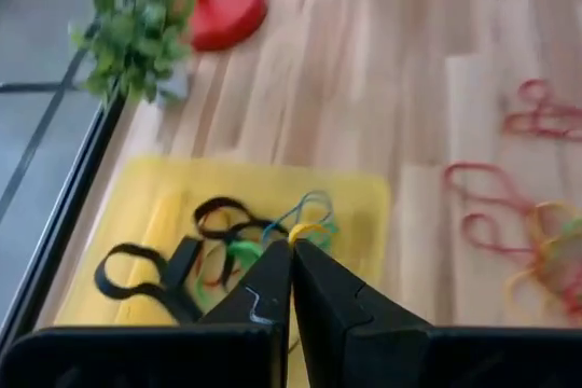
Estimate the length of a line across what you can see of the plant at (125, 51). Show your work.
True size ≈ 9.7 cm
Endpoints: (91, 51), (189, 51)
Size in pixels = 189 − 91 = 98 px
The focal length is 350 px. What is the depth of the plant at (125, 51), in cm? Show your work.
Depth = focal length × true size ÷ size in pixels = 350 × 9.7 ÷ 98 = 34.6 cm
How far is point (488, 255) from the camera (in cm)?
29.3
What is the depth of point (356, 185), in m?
0.349
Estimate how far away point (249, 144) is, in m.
0.404
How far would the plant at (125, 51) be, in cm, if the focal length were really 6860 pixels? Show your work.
Depth = focal length × true size ÷ size in pixels = 6860 × 9.7 ÷ 98 = 679.0 cm
